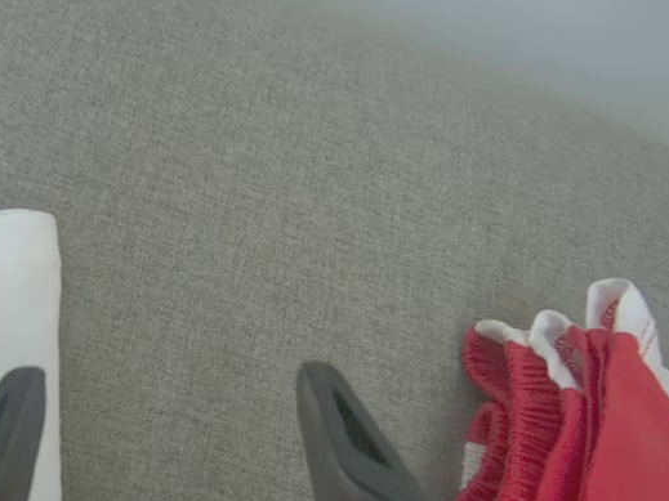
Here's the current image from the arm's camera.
Comparing pixel 145,264 and pixel 460,161, the more distant object is pixel 460,161.
Comparing pixel 649,376 and pixel 393,253, the more distant object is pixel 393,253.
Comparing pixel 16,393 and pixel 623,1, the more distant object is pixel 623,1.
Pixel 436,53 appears at a camera distance of 301 mm.
The segment joining pixel 623,1 and pixel 16,393 has a length of 415 mm.
